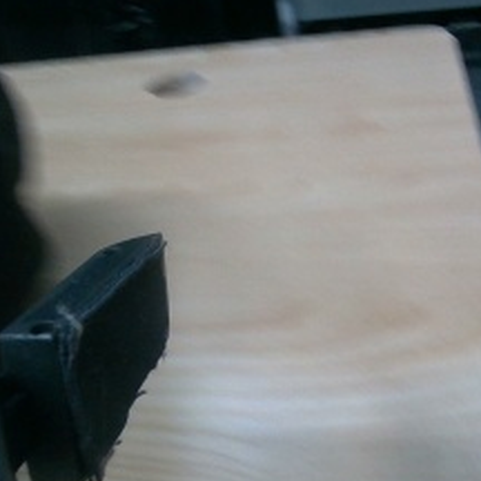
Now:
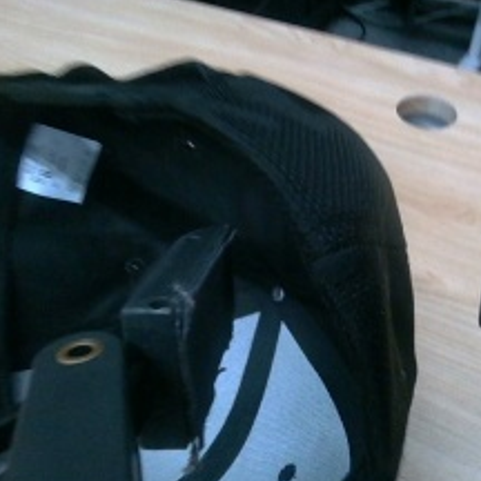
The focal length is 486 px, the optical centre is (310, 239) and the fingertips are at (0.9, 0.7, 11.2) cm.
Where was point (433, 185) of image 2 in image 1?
[180, 131]
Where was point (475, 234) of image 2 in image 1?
[215, 150]
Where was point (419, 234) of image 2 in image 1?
[166, 166]
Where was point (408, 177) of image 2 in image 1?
[158, 132]
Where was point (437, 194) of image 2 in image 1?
[184, 136]
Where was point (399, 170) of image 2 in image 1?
[150, 131]
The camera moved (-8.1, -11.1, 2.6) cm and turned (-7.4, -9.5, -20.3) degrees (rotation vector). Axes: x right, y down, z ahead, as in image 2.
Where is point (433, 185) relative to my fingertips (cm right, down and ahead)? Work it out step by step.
Same point in image 1: (180, 131)
Lens distortion: small
Corrected for the turn = (180, 131) rotated by (7.4, 9.5, 20.3) degrees = (315, 42)
Disparity in y = 42 - 185 = -143 px
Pixels from centre = 42 - 239 = -197 px
Depth = (focal length * move down - pixels from centre * move ahead) / disparity = (486 * (-11.1) - (-197) * 2.6) / (-143) = (-5394.6 - (-512.2)) / (-143) = -4882.4 / (-143) = 34.1 cm
Right of the camera = (x - centre x) * depth / focal length = (433 - 310) * 34.1 / 486 = 8.6 cm
Down from the camera = (y - centre y) * depth / focal length = (185 - 239) * 34.1 / 486 = -3.8 cm
From the fingertips = (right, down, depth) - fingertips = (8.6, -3.8, 34.1) - (0.9, 0.7, 11.2) = (7.7, -4.5, 22.9) cm
Would closing now pinch that exact spot? no
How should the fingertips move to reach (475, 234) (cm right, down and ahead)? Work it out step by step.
Same point in image 1: (215, 150)
Lens distortion: small
Corrected for the turn = (215, 150) rotated by (7.4, 9.5, 20.3) degrees = (342, 72)
Disparity in y = 72 - 234 = -162 px
Pixels from centre = 72 - 239 = -167 px
Depth = (focal length * move down - pixels from centre * move ahead) / disparity = (486 * (-11.1) - (-167) * 2.6) / (-162) = (-5394.6 - (-434.2)) / (-162) = -4960.4 / (-162) = 30.6 cm
Right of the camera = (x - centre x) * depth / focal length = (475 - 310) * 30.6 / 486 = 10.4 cm
Down from the camera = (y - centre y) * depth / focal length = (234 - 239) * 30.6 / 486 = -0.3 cm
From the fingertips = (right, down, depth) - fingertips = (10.4, -0.3, 30.6) - (0.9, 0.7, 11.2) = (9.5, -1.0, 19.4) cm
Would closing now pinch that exact spot? no
